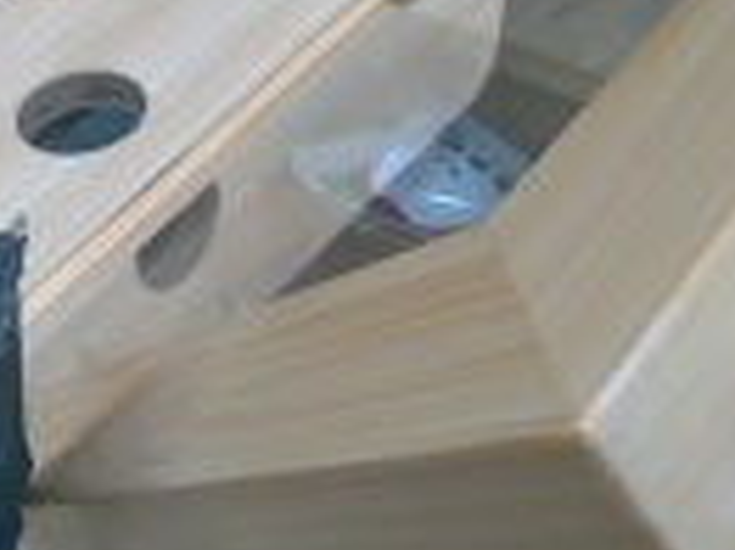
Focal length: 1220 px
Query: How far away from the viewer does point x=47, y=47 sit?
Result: 48.1 cm
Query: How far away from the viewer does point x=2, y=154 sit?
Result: 43.7 cm
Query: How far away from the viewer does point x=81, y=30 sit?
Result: 48.8 cm
